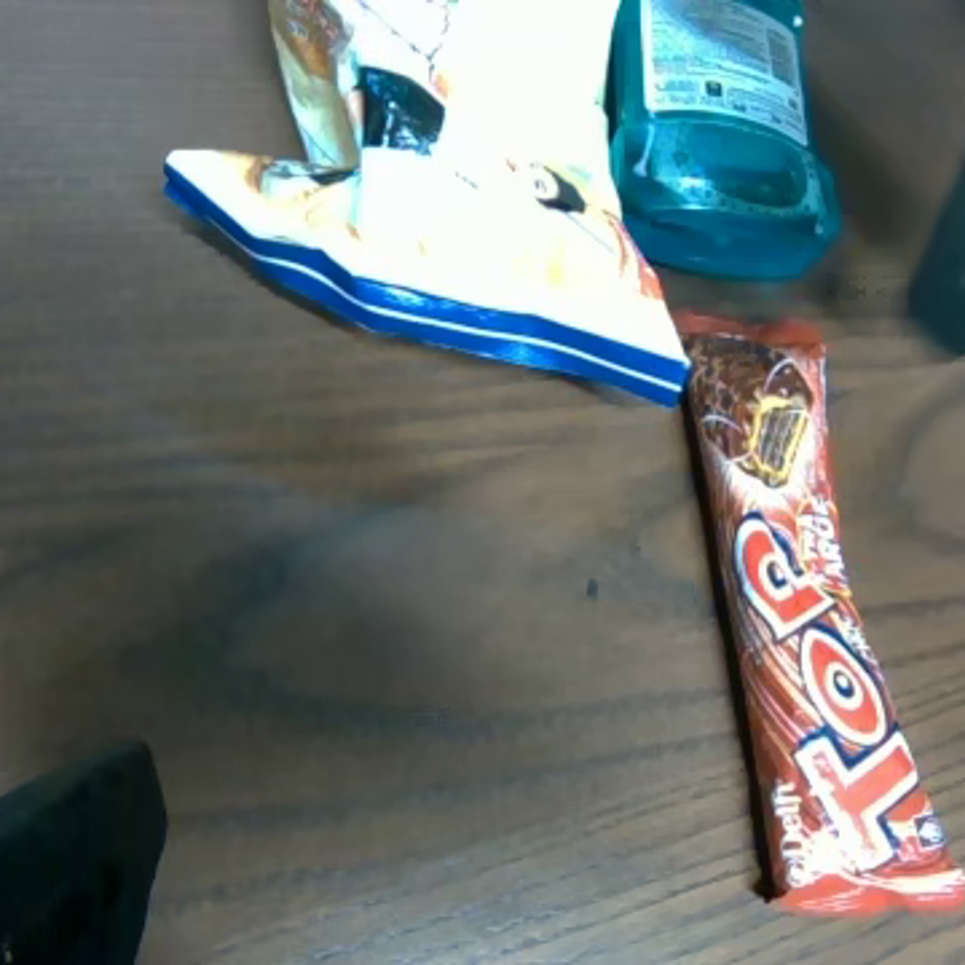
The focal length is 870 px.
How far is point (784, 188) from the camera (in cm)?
27.2
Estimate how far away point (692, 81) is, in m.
0.276
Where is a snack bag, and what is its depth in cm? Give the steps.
Pixel: (438, 229)
Edges: (178, 202), (617, 202)
Size in the image = 617 - 178 = 439 px
Physical size ~ 11.7 cm
Depth = focal length * physical size / size in the image = 870 * 11.7 / 439 = 23.2 cm
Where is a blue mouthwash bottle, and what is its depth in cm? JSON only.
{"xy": [730, 202], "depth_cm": 26.4}
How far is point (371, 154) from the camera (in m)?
0.217
